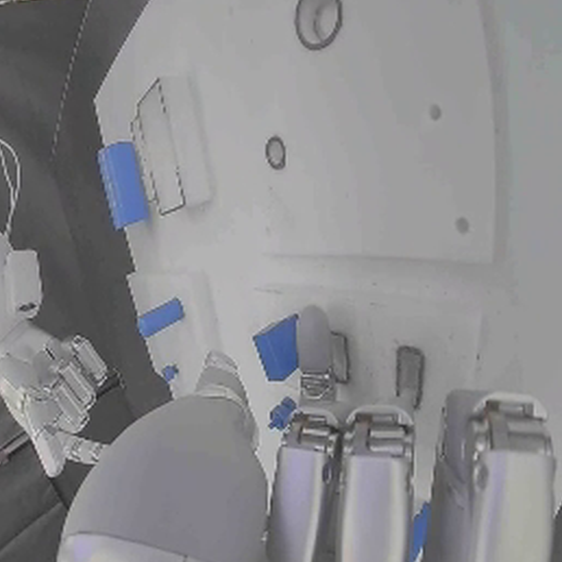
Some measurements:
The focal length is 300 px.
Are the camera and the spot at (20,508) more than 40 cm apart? yep
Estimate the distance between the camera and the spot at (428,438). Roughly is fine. It's roughly 12 cm from the lens.
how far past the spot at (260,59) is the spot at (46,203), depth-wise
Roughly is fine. My estimate is 67 cm.
